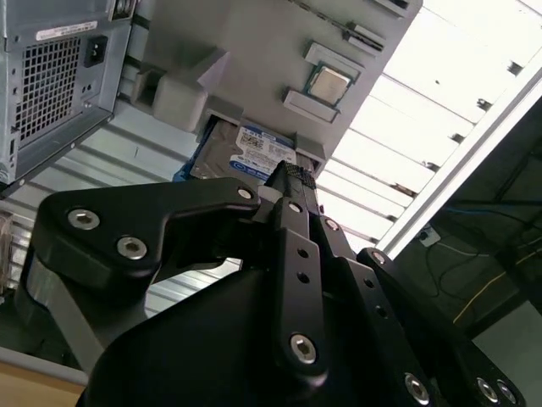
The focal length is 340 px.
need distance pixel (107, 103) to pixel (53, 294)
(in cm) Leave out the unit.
32.8
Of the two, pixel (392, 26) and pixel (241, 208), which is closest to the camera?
pixel (241, 208)
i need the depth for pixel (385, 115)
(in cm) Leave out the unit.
35.6
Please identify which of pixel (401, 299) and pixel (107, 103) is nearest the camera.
pixel (401, 299)
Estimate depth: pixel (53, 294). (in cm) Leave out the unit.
7.1
